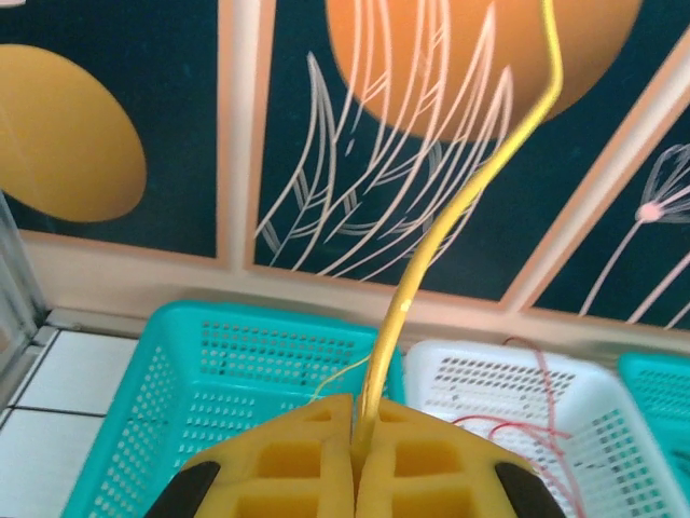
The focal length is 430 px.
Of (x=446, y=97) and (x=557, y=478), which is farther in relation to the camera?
(x=557, y=478)

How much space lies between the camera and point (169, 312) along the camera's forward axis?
43.6 cm

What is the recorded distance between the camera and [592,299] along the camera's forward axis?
0.528 metres

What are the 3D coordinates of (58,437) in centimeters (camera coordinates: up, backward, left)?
(-18.2, -43.6, 29.3)

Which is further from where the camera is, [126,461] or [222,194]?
[222,194]

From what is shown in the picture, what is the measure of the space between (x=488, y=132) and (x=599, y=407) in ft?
1.169

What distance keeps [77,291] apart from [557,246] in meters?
0.581

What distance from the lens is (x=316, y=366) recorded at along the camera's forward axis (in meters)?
0.495

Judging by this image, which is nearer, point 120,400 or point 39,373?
point 120,400

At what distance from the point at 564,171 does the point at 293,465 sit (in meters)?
0.417

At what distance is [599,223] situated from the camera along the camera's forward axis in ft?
1.467

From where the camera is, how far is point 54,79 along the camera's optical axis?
0.353 metres

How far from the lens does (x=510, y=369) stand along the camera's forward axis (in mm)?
492

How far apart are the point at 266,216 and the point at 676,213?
1.396 ft

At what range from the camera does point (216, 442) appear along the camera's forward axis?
0.452m

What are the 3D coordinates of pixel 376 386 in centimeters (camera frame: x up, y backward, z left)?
(-2.2, -7.6, -0.6)

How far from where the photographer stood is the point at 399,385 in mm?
429

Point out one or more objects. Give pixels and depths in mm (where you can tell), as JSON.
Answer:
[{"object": "yellow cable", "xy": [431, 248]}, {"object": "teal basket", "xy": [205, 356], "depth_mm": 477}]
